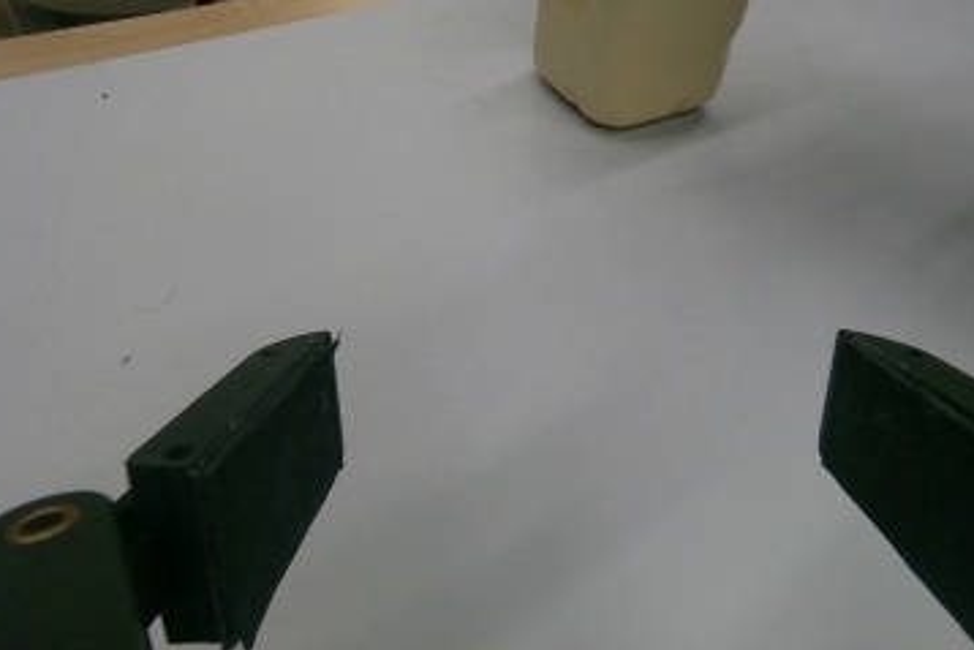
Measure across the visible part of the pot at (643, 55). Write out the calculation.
Real size ≈ 9.6 cm
Edge pixels: (534, 63), (725, 63)
Size in pixels = 725 - 534 = 191 px
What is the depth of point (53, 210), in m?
0.238
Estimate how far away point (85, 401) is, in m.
0.184
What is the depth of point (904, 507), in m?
0.079
